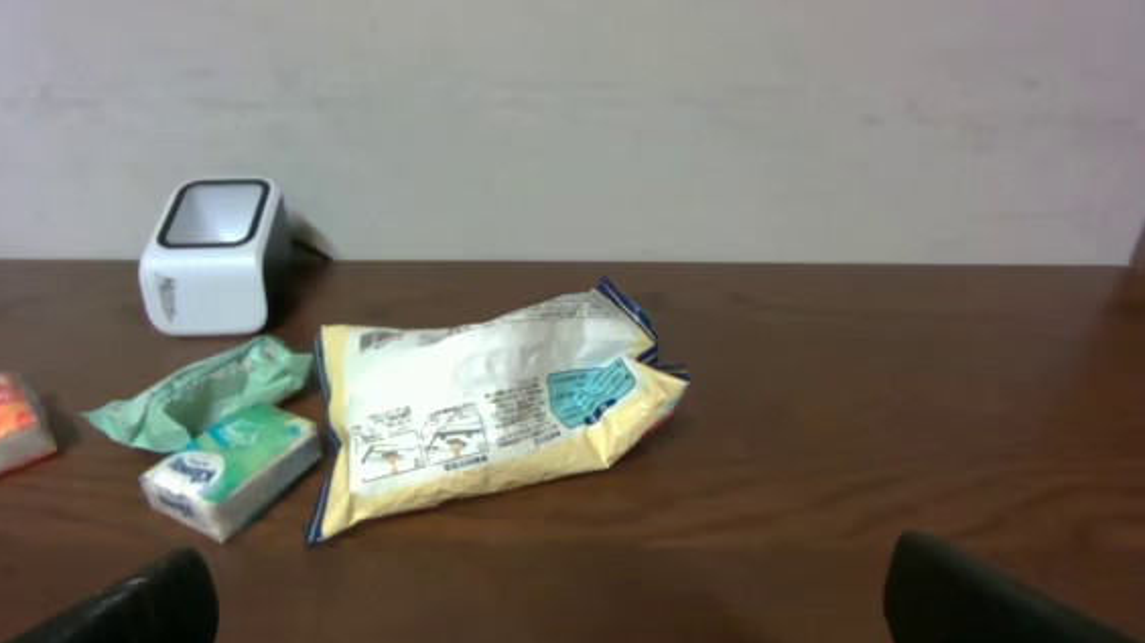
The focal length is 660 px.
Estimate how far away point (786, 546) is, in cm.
31.1
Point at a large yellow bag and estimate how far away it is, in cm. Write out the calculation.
Location: (500, 404)
Opposite edges: (329, 432), (656, 348)
Apparent span = sqrt((656 - 329)**2 + (432 - 348)**2) = 338 px
Actual span ~ 17.9 cm
Depth = focal length * actual span / apparent span = 660 * 17.9 / 338 = 35.0 cm
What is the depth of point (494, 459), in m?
0.324
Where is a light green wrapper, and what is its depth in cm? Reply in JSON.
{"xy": [252, 374], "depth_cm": 39.4}
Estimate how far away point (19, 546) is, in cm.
31.3
